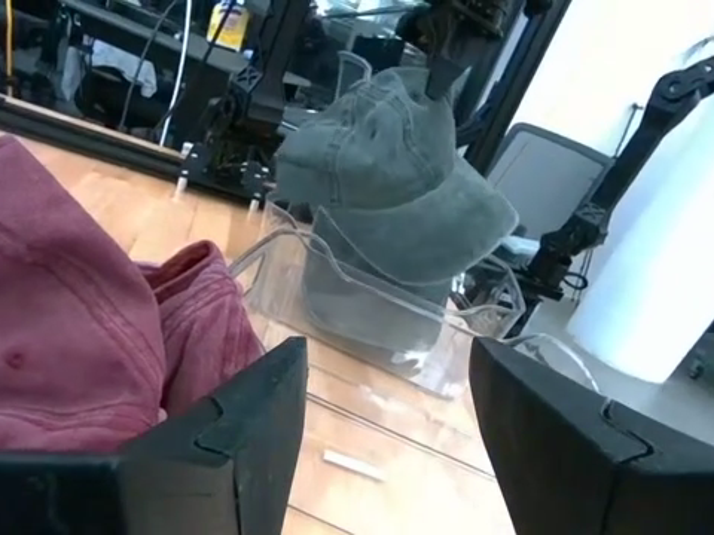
Need the left-right offset of the maroon hat near (x=3, y=297) wrt the fingertips.
Left 148mm
What's the remaining forward stroke to the maroon hat near (x=3, y=297)?
Approximately 86mm
